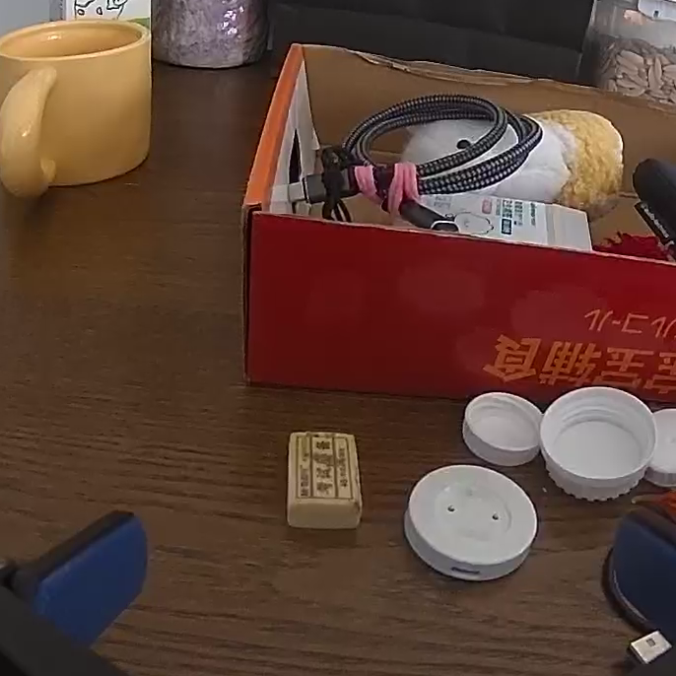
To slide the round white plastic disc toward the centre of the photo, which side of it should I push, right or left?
right
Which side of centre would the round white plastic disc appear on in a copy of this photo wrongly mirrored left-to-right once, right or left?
left
